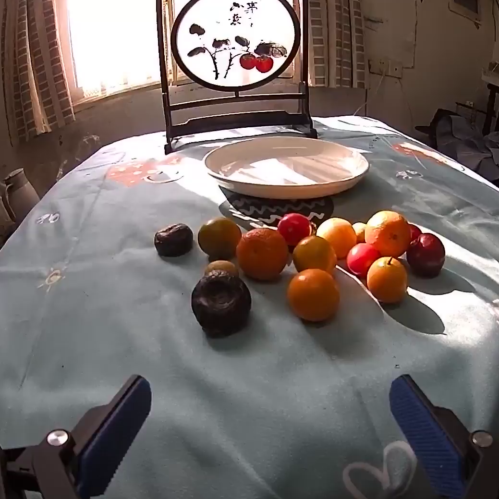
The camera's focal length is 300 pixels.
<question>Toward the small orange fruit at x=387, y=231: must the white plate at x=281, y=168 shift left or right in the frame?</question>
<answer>Right.</answer>
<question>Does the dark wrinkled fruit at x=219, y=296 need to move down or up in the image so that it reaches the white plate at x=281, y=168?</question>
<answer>Up.</answer>
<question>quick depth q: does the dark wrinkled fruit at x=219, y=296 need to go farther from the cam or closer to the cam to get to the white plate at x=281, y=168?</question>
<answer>Farther.</answer>
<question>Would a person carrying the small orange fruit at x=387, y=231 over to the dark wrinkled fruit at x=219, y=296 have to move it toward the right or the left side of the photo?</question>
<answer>Left.</answer>
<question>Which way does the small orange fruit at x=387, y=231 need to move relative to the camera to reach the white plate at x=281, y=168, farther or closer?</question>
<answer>Farther.</answer>
